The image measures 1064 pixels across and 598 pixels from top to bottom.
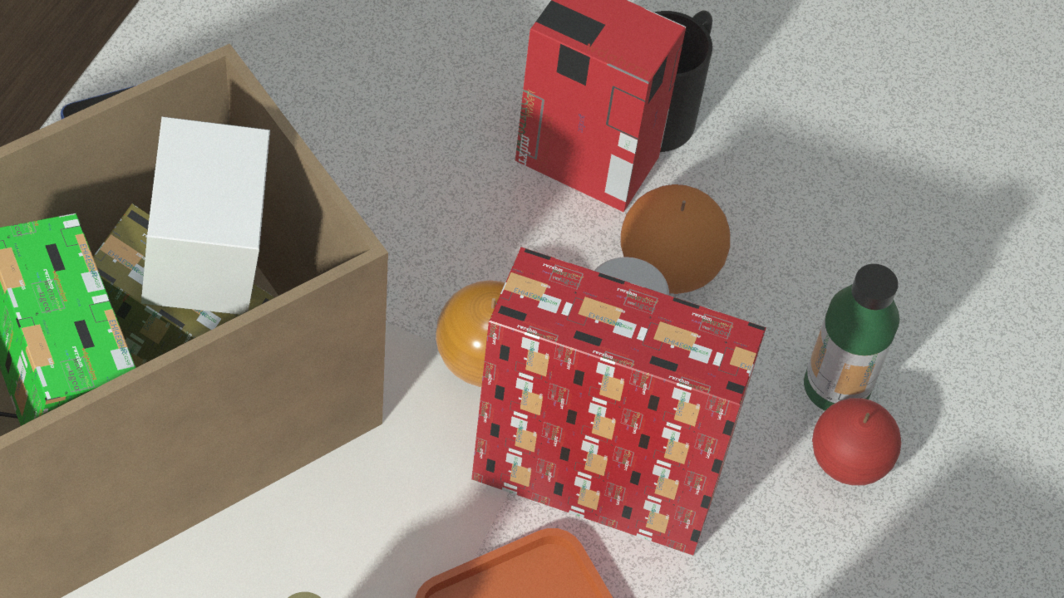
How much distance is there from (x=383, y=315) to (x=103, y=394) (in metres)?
0.21

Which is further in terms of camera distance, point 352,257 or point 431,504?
point 431,504

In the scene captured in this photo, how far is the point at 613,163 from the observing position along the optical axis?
1.63 m

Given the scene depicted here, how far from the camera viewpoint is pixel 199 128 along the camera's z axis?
137.5 centimetres

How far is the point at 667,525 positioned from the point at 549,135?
33.0cm

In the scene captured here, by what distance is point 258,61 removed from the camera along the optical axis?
67.86 inches

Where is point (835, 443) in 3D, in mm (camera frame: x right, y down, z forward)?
(214, 102, 1513)

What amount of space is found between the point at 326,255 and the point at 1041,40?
689 millimetres

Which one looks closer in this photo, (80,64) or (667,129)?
(667,129)

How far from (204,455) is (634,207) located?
38.2 centimetres

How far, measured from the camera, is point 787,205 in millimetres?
1685

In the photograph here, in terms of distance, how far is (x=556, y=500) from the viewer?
4.962 ft

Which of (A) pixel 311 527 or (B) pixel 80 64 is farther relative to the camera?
(B) pixel 80 64

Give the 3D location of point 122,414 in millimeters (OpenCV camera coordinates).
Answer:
(-252, 71, 1322)

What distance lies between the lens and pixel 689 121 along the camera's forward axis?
1686 millimetres

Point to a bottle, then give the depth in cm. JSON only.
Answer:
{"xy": [854, 338], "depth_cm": 150.1}

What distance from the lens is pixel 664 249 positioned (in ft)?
5.17

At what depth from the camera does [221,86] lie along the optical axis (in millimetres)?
1467
